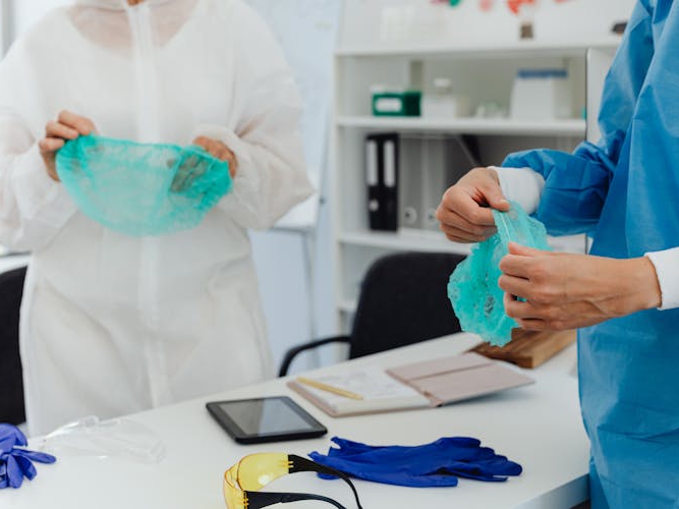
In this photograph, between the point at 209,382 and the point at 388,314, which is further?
the point at 388,314

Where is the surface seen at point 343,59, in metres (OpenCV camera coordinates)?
(0.01, -0.71, 3.55)

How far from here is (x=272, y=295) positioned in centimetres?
433

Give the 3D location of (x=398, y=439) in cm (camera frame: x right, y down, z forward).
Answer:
(9, 28, 150)

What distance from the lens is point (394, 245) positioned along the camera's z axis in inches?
137

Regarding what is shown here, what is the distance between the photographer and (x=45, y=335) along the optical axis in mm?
1961

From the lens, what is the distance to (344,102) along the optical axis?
3.56 m

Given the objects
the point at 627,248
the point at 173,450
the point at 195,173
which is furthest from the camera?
the point at 195,173

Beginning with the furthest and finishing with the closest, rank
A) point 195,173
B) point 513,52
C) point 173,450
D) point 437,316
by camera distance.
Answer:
point 513,52 > point 437,316 > point 195,173 > point 173,450

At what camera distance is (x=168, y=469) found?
1381 mm

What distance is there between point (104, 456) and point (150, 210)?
1.98 ft

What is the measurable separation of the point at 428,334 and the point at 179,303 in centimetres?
73

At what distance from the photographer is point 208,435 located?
1521 millimetres

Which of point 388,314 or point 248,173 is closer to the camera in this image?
point 248,173

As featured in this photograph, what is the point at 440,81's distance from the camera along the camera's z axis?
3326 millimetres

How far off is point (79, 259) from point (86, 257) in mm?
13

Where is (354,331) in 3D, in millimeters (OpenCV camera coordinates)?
(39, 198, 2514)

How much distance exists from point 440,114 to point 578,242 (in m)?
0.66

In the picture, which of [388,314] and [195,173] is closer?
[195,173]

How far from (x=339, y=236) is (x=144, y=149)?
6.07 ft

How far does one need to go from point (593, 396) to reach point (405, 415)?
42cm

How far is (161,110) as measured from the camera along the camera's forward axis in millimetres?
1959

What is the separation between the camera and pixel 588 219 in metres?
1.36
